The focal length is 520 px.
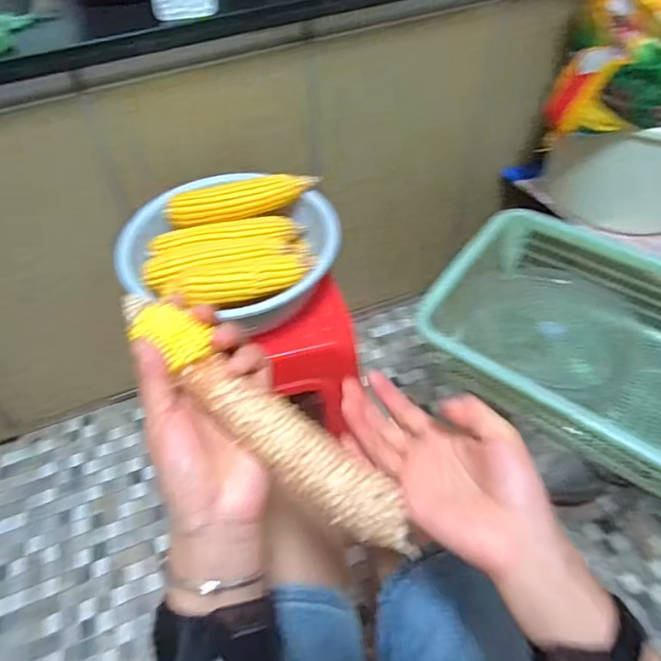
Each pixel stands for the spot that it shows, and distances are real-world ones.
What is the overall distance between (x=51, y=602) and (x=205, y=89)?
942mm

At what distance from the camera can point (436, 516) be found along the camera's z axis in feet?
1.18

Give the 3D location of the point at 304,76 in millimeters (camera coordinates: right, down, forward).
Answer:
(-48, -442, 845)

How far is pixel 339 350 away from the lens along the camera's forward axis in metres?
0.73

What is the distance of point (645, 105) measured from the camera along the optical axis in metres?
0.79

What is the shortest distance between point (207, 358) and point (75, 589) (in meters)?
0.87

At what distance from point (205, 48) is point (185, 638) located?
78.0cm

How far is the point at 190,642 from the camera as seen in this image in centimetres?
29.2

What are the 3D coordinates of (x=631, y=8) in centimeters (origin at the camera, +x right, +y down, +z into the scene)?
(43.8, -47.9, 75.4)

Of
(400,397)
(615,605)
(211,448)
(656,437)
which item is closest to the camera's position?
(211,448)

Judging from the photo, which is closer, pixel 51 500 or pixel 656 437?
pixel 656 437

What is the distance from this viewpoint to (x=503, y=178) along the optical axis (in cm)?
112.4

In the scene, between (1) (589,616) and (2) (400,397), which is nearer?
(1) (589,616)

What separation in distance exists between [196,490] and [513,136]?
1042 millimetres

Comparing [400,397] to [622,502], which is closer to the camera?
[400,397]

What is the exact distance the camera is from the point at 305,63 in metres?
0.83

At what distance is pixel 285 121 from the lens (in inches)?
34.47

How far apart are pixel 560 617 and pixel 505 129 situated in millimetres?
980

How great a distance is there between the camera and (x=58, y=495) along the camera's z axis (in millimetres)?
1045

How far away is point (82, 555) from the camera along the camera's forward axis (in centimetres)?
97.3

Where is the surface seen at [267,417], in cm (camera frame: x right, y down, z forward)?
(-3.8, 4.6, 29.6)

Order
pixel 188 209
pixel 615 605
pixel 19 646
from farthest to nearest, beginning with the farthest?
1. pixel 19 646
2. pixel 188 209
3. pixel 615 605

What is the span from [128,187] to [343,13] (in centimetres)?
46.2
